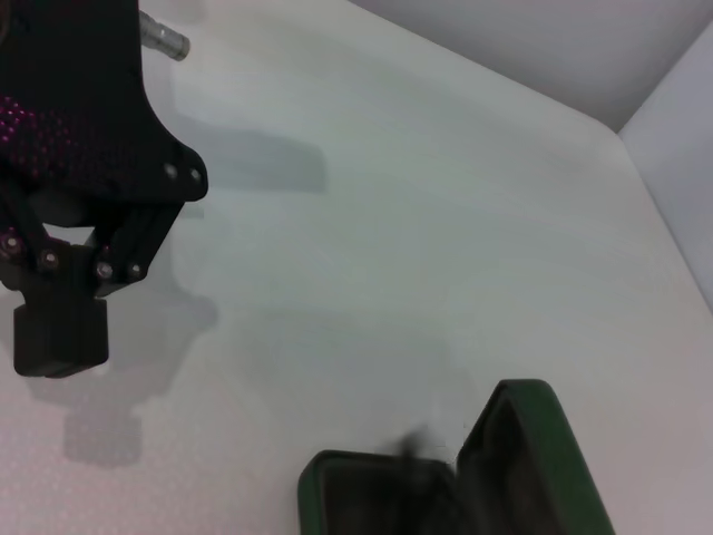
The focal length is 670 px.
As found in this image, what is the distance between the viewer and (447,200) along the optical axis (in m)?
0.470

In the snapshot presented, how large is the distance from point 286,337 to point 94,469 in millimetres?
106

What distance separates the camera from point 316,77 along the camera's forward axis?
1.619 feet

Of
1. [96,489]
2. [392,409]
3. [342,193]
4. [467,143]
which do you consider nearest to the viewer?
[96,489]

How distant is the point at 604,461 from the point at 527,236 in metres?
0.177

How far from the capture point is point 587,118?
711 mm

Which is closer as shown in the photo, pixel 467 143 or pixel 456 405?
pixel 456 405

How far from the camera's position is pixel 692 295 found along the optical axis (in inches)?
21.96

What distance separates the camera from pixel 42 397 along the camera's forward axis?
0.803 ft

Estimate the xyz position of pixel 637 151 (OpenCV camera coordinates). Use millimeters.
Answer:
(270, -116, 670)

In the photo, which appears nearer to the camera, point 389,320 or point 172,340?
point 172,340

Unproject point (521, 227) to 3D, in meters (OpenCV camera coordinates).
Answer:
(0.116, -0.030, 0.497)

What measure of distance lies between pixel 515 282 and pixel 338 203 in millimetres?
130

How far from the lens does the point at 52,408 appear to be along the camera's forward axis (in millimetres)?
244

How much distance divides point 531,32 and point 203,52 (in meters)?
0.320

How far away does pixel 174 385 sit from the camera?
0.273 meters

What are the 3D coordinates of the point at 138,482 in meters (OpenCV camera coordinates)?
(-0.080, 0.075, 0.241)

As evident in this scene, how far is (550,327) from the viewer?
429 mm

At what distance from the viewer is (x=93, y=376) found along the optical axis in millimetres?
259

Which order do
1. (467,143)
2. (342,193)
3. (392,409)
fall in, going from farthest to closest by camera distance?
1. (467,143)
2. (342,193)
3. (392,409)

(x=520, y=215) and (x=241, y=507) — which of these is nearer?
(x=241, y=507)

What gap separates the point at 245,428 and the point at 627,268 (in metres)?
0.370

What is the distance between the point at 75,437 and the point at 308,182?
0.690 feet
